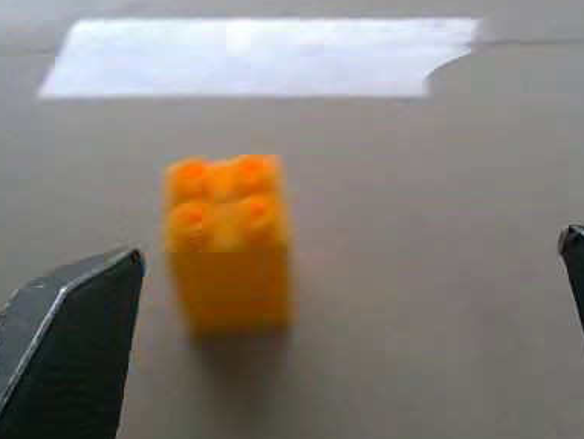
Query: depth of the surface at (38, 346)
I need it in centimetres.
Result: 6.5 centimeters.
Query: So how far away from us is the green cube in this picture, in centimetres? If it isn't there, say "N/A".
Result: N/A
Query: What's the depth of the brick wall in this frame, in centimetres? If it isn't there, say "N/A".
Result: N/A
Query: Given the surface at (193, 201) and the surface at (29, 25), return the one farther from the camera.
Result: The surface at (29, 25).
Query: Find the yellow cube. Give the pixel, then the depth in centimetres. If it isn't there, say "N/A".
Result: (227, 242), 15.0 centimeters
